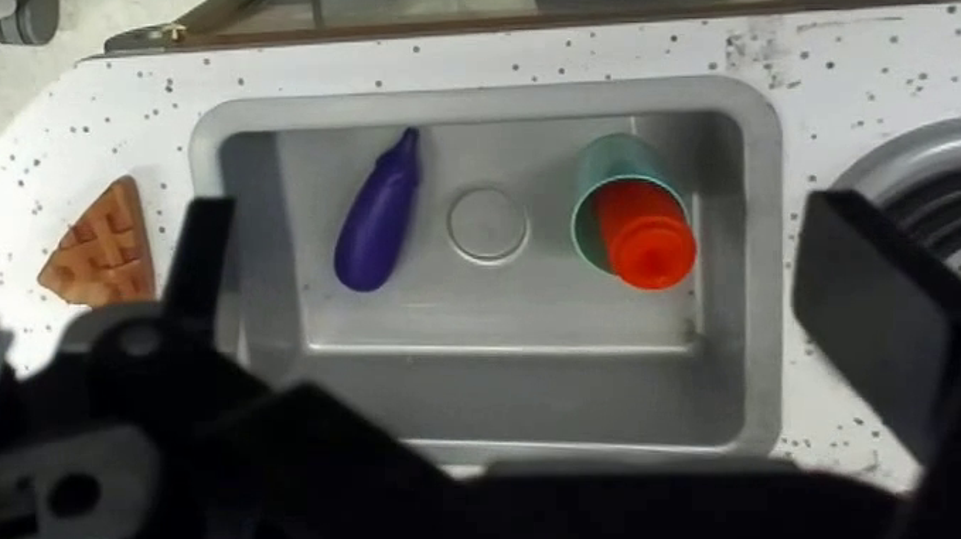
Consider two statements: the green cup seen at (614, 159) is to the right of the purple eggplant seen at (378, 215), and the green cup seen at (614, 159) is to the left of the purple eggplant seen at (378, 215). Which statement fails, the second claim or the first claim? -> the second claim
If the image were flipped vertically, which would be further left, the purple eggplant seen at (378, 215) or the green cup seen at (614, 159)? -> the purple eggplant
